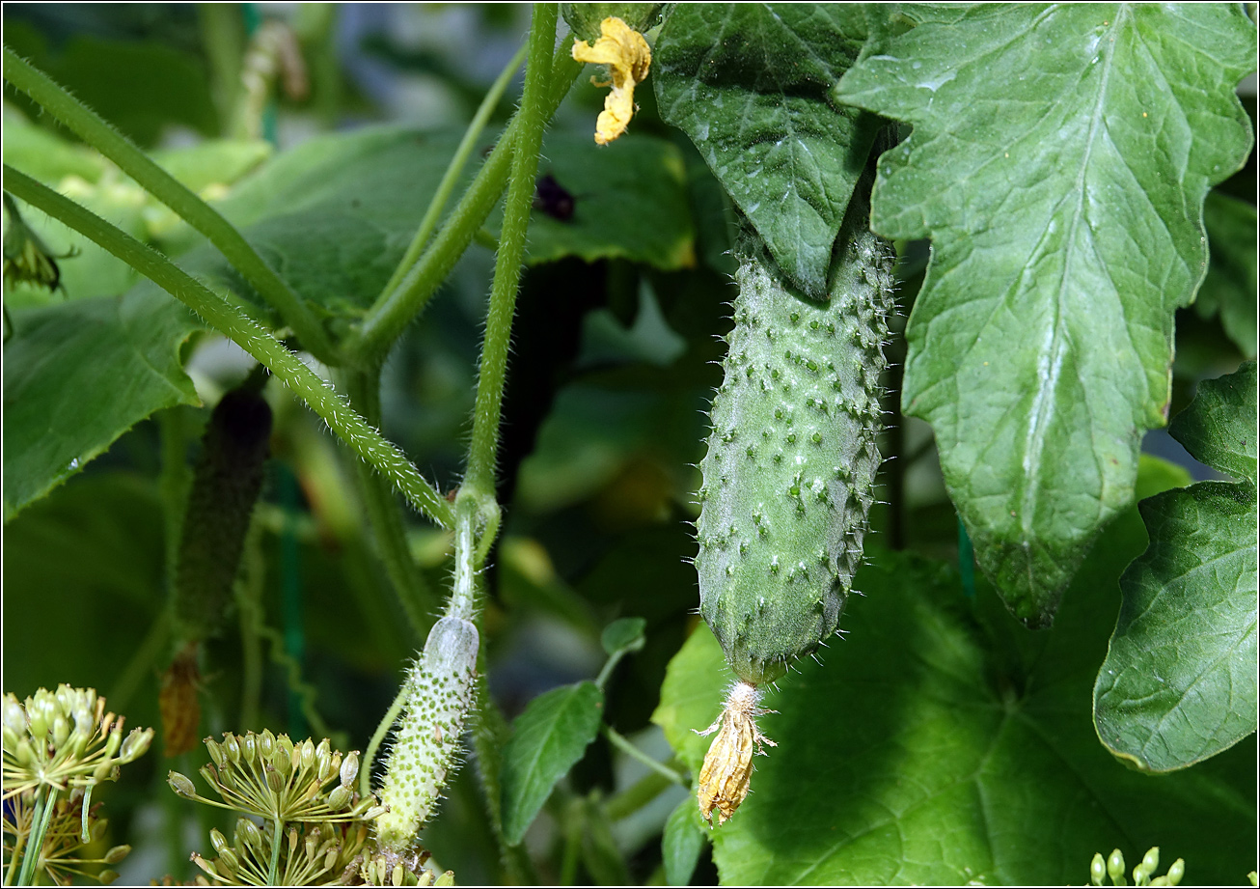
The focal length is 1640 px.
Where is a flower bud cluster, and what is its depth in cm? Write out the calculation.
Position in the image: (280, 779)
Edge pixels: (172, 772), (373, 797)
Size in the image = √((373 − 172)² + (797 − 772)²) = 203 px
Physical size ≈ 3.8 cm
Distance = focal length × physical size ÷ size in the image = 1640 × 3.8 ÷ 203 = 30.7 cm
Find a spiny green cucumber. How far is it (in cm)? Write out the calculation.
Position in the image: (794, 452)
Edge pixels: (753, 682), (865, 180)
Size in the image = √((865 − 753)² + (682 − 180)²) = 514 px
Physical size ≈ 9.7 cm
Distance = focal length × physical size ÷ size in the image = 1640 × 9.7 ÷ 514 = 30.9 cm
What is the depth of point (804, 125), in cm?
31.9
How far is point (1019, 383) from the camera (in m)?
0.29
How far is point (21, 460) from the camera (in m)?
0.38
